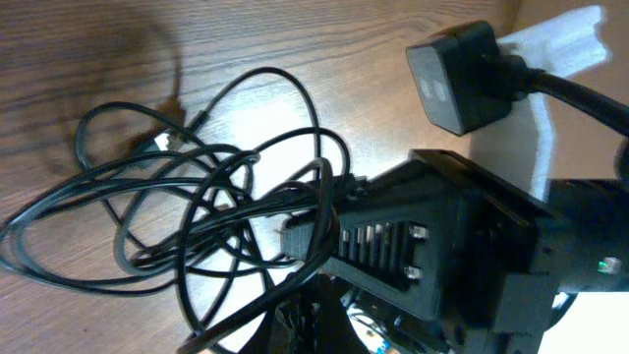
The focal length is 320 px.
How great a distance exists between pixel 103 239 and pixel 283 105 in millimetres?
161

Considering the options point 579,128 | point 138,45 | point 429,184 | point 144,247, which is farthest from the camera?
point 579,128

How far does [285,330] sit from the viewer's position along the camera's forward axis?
0.203 feet

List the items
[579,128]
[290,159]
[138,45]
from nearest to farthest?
[138,45] < [290,159] < [579,128]

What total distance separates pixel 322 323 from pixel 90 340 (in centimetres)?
23.3

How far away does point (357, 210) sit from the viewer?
146 millimetres

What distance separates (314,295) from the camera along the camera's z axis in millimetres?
77

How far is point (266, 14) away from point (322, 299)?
20.9 centimetres

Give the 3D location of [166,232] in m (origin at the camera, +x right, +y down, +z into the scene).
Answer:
(-0.108, 0.040, 0.230)

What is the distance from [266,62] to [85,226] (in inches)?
6.33

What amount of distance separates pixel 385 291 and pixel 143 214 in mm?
162

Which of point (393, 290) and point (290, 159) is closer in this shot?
point (393, 290)

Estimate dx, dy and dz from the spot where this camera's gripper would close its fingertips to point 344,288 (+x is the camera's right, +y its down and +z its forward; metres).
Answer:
(0.042, 0.121, 0.351)

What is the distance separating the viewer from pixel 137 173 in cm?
19.8

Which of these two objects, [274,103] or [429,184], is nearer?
[429,184]

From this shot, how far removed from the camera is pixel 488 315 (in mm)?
125

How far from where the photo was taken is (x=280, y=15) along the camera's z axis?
23.2cm

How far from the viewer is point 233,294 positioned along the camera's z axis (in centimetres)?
31.1

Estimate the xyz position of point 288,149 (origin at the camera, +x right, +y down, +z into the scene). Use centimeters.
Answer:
(-2.4, -2.5, 29.2)

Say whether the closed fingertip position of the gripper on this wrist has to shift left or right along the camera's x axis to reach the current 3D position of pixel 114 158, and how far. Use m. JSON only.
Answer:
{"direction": "left", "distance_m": 0.116}

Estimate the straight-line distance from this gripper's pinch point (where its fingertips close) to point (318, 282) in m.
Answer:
0.01

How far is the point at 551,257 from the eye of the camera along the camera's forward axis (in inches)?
4.34

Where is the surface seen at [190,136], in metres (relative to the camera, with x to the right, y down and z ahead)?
(-0.079, -0.026, 0.202)

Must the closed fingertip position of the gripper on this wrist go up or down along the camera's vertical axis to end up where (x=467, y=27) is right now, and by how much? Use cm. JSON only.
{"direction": "up", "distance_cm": 9.0}

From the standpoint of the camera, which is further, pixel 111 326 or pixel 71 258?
pixel 111 326

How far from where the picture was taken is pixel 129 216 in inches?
7.53
